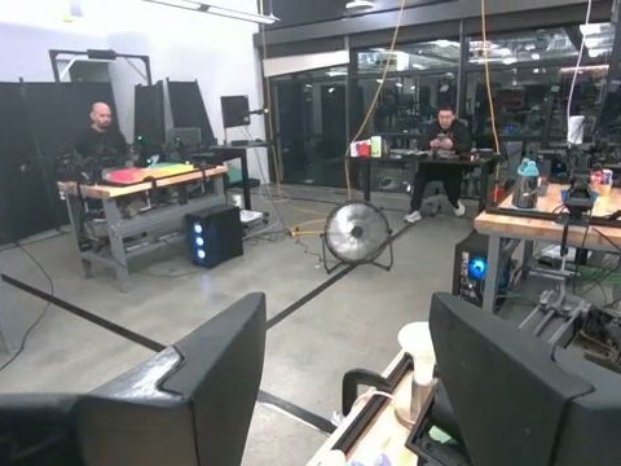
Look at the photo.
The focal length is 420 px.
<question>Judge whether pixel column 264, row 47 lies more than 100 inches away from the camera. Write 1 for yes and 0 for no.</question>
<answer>1</answer>
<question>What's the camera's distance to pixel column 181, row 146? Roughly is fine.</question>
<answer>about 394 centimeters</answer>
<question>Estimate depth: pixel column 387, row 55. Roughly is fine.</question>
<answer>about 526 centimeters</answer>
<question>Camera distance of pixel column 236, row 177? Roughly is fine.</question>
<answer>about 503 centimeters</answer>
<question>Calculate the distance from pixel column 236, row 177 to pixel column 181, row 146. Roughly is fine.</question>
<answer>about 114 centimeters</answer>
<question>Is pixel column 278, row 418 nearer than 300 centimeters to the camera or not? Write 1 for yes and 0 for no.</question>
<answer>1</answer>
